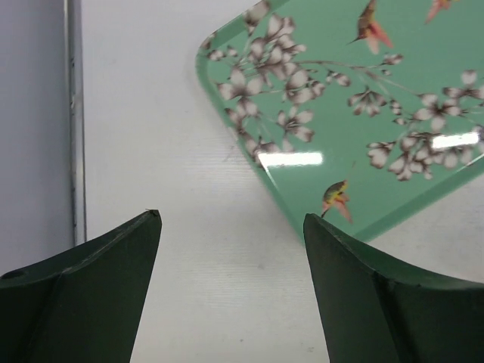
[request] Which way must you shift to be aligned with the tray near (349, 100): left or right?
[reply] Right
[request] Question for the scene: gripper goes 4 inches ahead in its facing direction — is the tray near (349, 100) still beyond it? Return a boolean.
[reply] True
